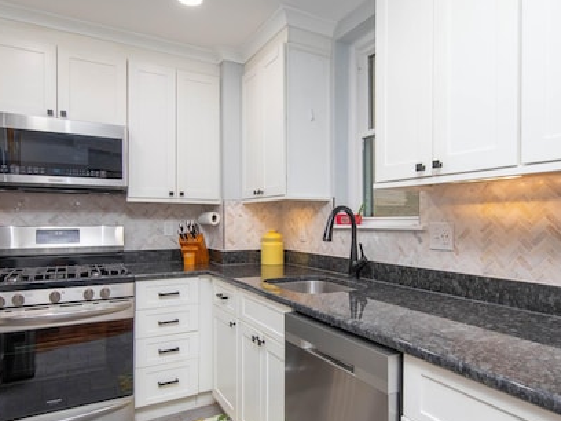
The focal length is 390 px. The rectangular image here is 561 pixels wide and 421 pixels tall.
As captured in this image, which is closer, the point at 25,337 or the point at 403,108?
the point at 403,108

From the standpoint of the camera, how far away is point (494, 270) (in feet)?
4.81

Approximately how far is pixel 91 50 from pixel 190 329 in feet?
6.39

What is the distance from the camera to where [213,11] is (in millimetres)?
2502

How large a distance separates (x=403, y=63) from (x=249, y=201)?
1.64 metres

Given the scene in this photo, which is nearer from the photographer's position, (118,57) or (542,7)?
(542,7)

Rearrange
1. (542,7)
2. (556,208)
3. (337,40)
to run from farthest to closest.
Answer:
(337,40)
(556,208)
(542,7)

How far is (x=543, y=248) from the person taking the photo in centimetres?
131

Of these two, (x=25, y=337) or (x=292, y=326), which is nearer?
(x=292, y=326)

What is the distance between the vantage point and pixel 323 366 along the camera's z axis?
1.33m

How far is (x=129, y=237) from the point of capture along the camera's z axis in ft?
9.97

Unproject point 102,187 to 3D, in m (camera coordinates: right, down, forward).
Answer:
(-1.14, -0.14, 2.64)

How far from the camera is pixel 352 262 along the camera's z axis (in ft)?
7.06

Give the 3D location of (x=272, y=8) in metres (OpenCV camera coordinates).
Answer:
(-0.03, -1.20, 2.45)

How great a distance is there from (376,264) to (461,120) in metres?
1.01

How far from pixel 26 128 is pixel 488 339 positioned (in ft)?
8.69

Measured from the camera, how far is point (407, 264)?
1.89 meters

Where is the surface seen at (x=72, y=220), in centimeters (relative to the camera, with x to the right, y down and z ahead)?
(-145, 9, 286)

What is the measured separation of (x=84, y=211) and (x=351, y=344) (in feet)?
7.87

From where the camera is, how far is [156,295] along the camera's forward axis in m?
2.47

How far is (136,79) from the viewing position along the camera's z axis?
285 cm

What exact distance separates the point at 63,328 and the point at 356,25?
2413 millimetres

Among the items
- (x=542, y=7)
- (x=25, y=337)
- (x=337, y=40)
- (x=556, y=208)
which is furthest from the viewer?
(x=337, y=40)
